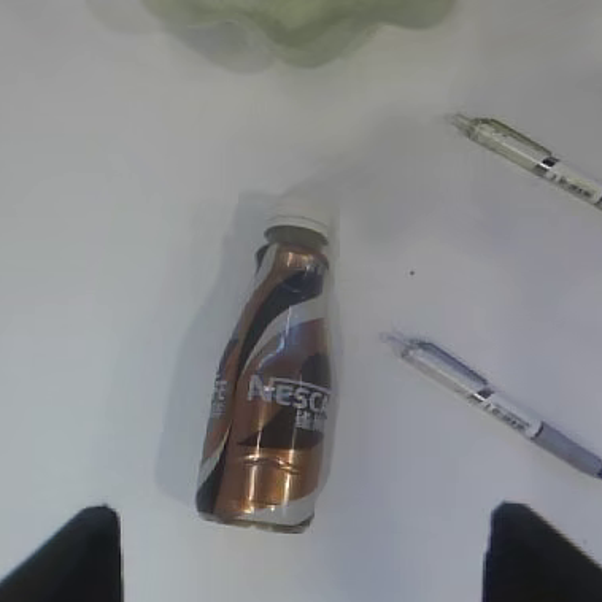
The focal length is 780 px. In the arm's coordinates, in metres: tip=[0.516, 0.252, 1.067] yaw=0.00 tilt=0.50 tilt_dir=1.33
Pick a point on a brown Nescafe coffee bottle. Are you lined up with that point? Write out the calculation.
Brown Nescafe coffee bottle: pixel (262, 461)
Going straight down, the gripper lands at: (230, 485)
Error right in the image ≈ 0.014 m
Error up in the image ≈ 0.011 m
Image right, in the arm's axes = (cos(yaw), sin(yaw)) = (cos(0.00), sin(0.00)) = (1.000, 0.000)
Image up, in the arm's axes = (-sin(yaw), cos(yaw)) = (0.000, 1.000)
Move = error right × image right + error up × image up = 0.014 × (1.000, 0.000) + 0.011 × (0.000, 1.000) = (0.014, 0.011) m
Goal = tip + move = (0.516, 0.252) + (0.014, 0.011) = (0.530, 0.263) m
Length of the move = √(0.014² + 0.011²) = 0.018 m
Lined up (within 0.02 m)? 0.018 < 0.02, so yes
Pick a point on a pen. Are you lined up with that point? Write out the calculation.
Pen: pixel (491, 134)
Going straight down, the gripper lands at: (230, 485)
Error right in the image ≈ 0.145 m
Error up in the image ≈ 0.192 m
Image right, in the arm's axes = (cos(yaw), sin(yaw)) = (cos(0.00), sin(0.00)) = (1.000, 0.000)
Image up, in the arm's axes = (-sin(yaw), cos(yaw)) = (0.000, 1.000)
Move = error right × image right + error up × image up = 0.145 × (1.000, 0.000) + 0.192 × (0.000, 1.000) = (0.145, 0.192) m
Goal = tip + move = (0.516, 0.252) + (0.145, 0.192) = (0.661, 0.444) m
Length of the move = √(0.145² + 0.192²) = 0.241 m
Lined up (within 0.02 m)? 0.241 ≥ 0.02, so no
